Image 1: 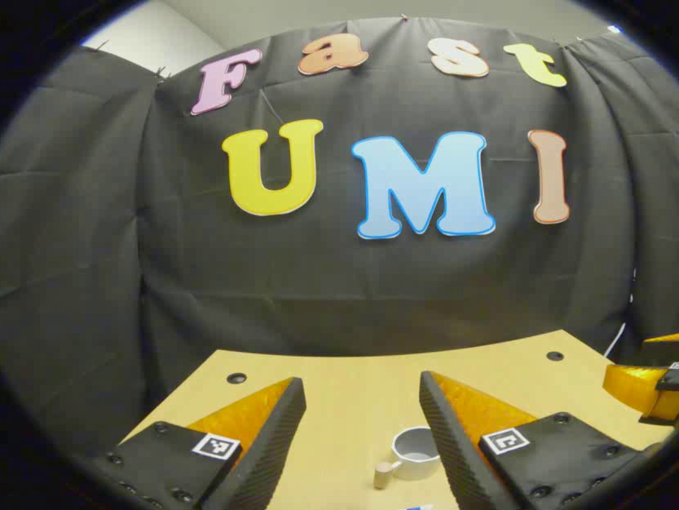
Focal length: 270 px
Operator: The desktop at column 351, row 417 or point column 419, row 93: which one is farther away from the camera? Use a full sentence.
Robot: Checking the desktop at column 351, row 417 against point column 419, row 93, the farther from the camera turns out to be point column 419, row 93.
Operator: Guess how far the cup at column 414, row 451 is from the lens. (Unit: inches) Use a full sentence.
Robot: By my estimate, the cup at column 414, row 451 is 12.1 inches from the camera.
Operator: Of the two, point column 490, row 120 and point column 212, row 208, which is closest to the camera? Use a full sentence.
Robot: Point column 490, row 120 and point column 212, row 208 differ in depth, and the closer of them is point column 490, row 120.
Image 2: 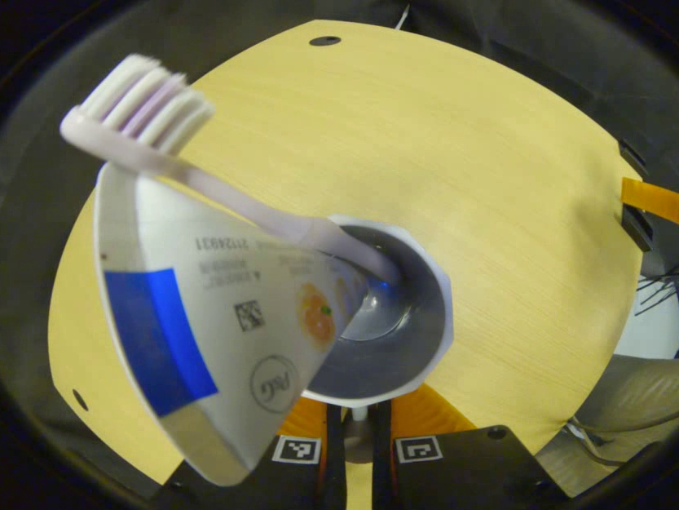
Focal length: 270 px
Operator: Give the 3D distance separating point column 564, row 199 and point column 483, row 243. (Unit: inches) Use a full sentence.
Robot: From point column 564, row 199 to point column 483, row 243 it is 4.6 inches.
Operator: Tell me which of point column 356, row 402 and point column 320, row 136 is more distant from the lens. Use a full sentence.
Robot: Between point column 356, row 402 and point column 320, row 136, the greater distance from the camera belongs to point column 320, row 136.
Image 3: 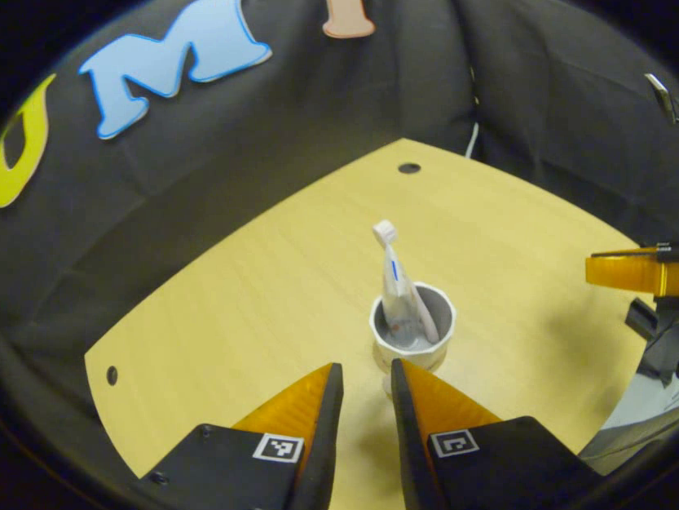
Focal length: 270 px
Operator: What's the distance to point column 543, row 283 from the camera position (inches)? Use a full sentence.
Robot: The camera sees point column 543, row 283 at a depth of 12.0 inches.
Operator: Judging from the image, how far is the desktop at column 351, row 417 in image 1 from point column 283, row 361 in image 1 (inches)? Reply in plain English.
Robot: Straight-line distance, the desktop at column 351, row 417 in image 1 to point column 283, row 361 in image 1: 13.0 inches.
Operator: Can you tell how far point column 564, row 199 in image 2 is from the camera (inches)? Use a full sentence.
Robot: The distance between the camera and point column 564, row 199 in image 2 comes out to 7.1 inches.
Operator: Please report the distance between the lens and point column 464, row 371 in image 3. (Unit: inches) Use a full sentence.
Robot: The range from the camera to point column 464, row 371 in image 3 is 10.4 inches.
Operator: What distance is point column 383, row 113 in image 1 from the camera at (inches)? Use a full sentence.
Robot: The photo places point column 383, row 113 in image 1 at a depth of 27.4 inches.
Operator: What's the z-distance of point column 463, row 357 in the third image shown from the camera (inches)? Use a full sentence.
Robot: Point column 463, row 357 in the third image shown is at a depth of 10.8 inches.
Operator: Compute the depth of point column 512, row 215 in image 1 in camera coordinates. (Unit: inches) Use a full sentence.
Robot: The distance between the lens and point column 512, row 215 in image 1 is 25.6 inches.
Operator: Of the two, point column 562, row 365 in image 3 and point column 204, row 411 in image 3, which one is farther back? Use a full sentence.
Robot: Out of point column 562, row 365 in image 3 and point column 204, row 411 in image 3, the one further from the camera is point column 204, row 411 in image 3.
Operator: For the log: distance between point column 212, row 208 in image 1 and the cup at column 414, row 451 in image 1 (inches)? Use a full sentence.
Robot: The cup at column 414, row 451 in image 1 lies at a distance from point column 212, row 208 in image 1 of about 38.6 inches.
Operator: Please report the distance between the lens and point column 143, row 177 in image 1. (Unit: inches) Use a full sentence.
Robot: The camera sees point column 143, row 177 in image 1 at a depth of 34.8 inches.
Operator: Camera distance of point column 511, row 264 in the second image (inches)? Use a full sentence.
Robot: The scene depth at point column 511, row 264 in the second image is 7.1 inches.
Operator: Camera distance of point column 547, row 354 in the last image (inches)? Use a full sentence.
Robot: The distance between the camera and point column 547, row 354 in the last image comes out to 9.4 inches.
